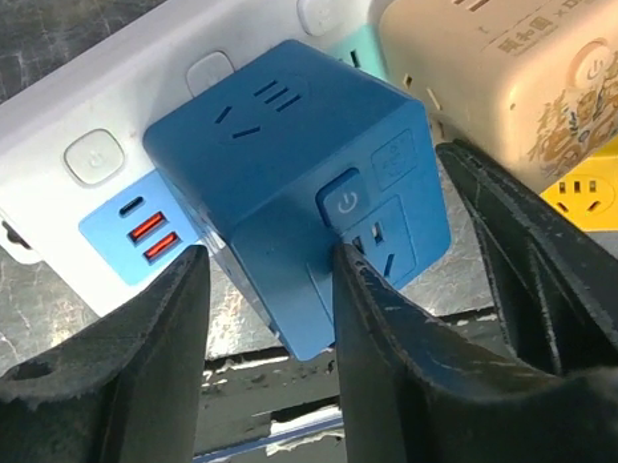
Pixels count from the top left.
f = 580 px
Sweeping upward from the bottom border of the picture, would the yellow plug at (517, 35) be reached before the blue cube plug at (291, 154)?
A. yes
B. no
B

Consider two statements: the blue cube plug at (291, 154) is to the right of the yellow plug at (517, 35), and the blue cube plug at (291, 154) is to the left of the yellow plug at (517, 35). Which statement fails, the first claim or the second claim?
A. the first claim
B. the second claim
A

If you were moving the yellow plug at (517, 35) instead, would you move it left or right, as the camera sees it, to put it dead centre?
A. left
B. right
A

